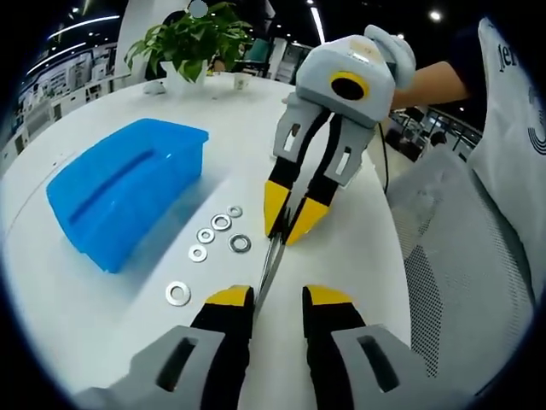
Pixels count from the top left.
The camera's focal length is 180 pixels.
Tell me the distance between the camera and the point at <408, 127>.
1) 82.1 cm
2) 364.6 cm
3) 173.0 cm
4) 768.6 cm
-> 2)
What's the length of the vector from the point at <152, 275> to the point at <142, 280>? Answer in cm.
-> 1.0 cm
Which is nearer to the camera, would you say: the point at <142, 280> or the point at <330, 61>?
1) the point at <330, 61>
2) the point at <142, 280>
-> 1)
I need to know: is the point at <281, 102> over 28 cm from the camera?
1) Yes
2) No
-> 1)
